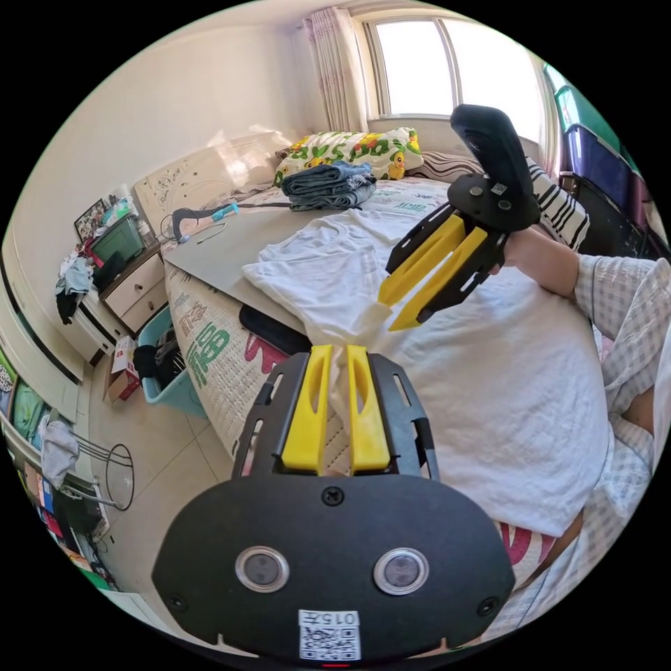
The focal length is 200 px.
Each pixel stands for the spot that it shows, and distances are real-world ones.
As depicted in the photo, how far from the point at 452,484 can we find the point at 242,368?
308 mm

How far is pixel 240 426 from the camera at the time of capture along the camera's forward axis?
227 millimetres

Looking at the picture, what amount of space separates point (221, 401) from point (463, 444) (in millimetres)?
318

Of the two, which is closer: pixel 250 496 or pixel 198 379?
pixel 250 496

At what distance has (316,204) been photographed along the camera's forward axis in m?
0.701

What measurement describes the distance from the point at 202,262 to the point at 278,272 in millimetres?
448

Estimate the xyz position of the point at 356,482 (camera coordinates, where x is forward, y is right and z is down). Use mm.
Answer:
(49, 6, 41)

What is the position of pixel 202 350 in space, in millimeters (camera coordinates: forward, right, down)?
(328, -263, 18)

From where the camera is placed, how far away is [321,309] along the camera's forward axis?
30.2cm

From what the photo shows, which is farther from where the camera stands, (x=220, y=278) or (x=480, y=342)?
(x=220, y=278)

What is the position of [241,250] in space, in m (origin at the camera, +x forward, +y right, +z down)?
(0.558, -0.315, -0.298)

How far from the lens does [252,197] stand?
1.439 meters

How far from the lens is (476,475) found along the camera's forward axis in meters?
0.137

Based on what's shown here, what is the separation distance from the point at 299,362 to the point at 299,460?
53 millimetres

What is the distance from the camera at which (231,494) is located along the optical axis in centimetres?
4.3

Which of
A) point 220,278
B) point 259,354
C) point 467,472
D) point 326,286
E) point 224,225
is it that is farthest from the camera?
point 224,225

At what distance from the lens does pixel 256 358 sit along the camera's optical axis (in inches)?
11.12

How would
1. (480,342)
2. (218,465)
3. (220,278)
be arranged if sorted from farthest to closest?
1. (218,465)
2. (220,278)
3. (480,342)

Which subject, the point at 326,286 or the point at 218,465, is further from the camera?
the point at 218,465

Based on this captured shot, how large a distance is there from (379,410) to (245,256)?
0.590m

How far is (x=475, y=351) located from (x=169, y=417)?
1.394 metres

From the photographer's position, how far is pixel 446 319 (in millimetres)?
259

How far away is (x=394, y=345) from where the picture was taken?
24.7cm
